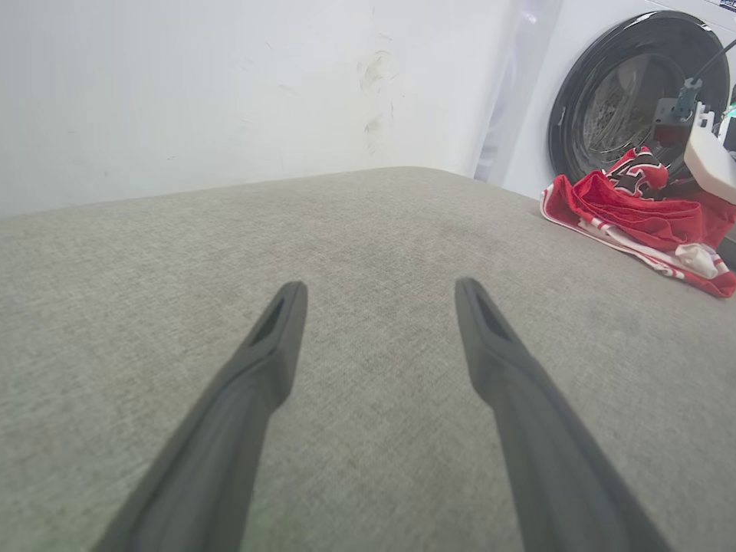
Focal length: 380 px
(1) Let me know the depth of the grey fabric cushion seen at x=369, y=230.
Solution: It's about 262mm away.
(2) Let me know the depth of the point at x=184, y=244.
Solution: It's about 212mm away.
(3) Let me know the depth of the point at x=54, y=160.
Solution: It's about 389mm away.
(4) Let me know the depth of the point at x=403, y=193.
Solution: It's about 349mm away.
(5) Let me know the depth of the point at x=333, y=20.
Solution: It's about 544mm away.
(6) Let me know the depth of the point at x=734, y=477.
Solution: It's about 130mm away.
